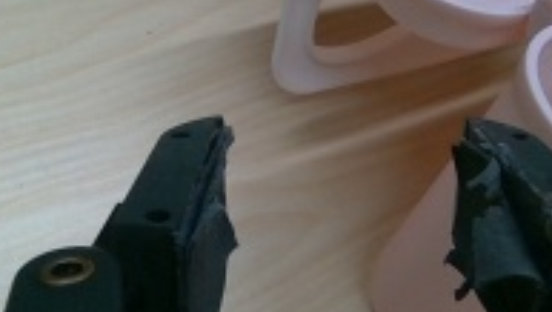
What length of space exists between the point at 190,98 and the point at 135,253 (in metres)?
0.21

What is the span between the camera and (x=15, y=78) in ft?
0.86

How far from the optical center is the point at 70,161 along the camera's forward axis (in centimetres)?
24.6

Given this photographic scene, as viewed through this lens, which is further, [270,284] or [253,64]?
[253,64]

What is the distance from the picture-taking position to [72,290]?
0.07 m

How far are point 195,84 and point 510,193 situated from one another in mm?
210

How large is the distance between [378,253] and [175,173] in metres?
0.18

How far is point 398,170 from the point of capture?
0.928ft

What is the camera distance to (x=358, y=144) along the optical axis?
28.5 centimetres

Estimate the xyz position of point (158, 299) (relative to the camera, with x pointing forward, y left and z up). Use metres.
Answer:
(0.077, 0.014, -0.017)

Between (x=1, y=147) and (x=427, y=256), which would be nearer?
(x=427, y=256)

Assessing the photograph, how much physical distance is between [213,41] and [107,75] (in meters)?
0.06

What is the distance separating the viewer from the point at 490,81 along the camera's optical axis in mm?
332

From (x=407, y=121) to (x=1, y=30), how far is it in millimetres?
191

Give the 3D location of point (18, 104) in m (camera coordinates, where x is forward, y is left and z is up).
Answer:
(0.256, 0.105, 0.021)

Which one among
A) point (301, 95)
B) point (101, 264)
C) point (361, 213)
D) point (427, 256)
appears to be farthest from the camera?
point (301, 95)

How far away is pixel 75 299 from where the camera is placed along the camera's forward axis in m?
0.07

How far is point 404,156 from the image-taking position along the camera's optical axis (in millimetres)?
288

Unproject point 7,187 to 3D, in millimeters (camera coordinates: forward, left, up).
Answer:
(235, 100, -12)

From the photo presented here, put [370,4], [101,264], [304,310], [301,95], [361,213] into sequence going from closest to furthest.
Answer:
1. [101,264]
2. [304,310]
3. [361,213]
4. [301,95]
5. [370,4]

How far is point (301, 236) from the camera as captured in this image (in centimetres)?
25.1

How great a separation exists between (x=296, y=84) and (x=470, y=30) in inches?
4.15
